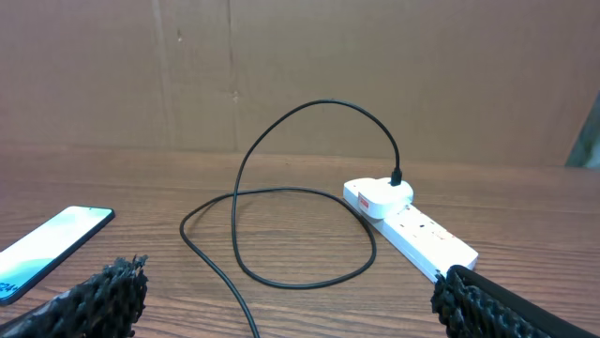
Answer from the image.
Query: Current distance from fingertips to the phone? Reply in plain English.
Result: Approximately 15.8 in.
